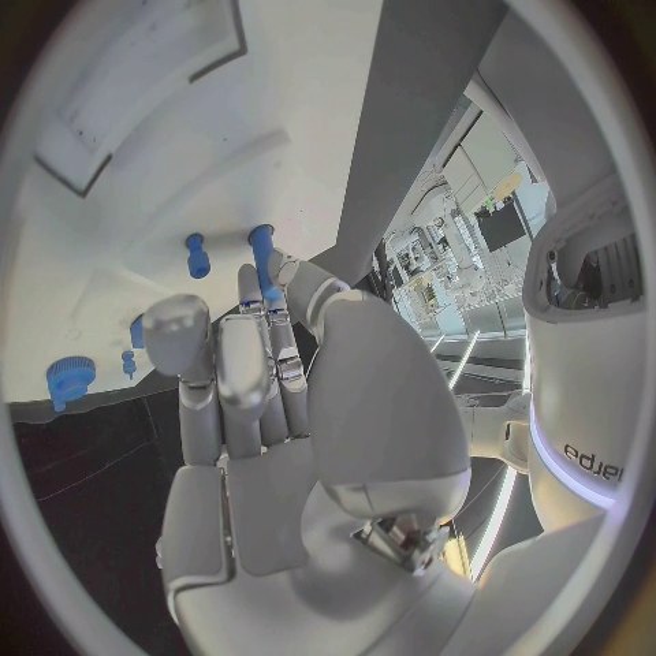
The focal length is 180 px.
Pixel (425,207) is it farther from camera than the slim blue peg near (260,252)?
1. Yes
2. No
1
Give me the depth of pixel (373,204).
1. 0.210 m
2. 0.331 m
1
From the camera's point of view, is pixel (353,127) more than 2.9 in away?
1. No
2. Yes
2
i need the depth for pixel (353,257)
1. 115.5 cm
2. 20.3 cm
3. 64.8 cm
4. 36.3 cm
4
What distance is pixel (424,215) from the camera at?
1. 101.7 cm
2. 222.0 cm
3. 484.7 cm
2
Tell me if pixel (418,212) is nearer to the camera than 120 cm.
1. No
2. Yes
1
